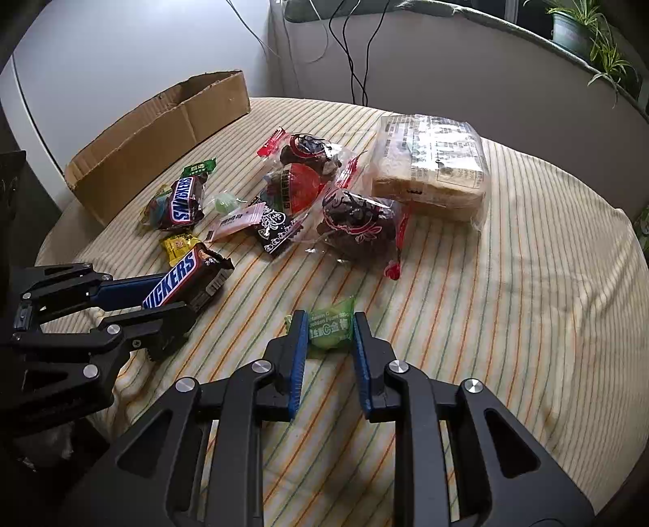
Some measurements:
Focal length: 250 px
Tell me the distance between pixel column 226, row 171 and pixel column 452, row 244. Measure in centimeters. around 20.3 cm
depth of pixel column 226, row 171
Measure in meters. around 0.215 m
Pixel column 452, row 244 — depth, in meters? around 0.151 m
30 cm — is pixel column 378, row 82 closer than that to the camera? no
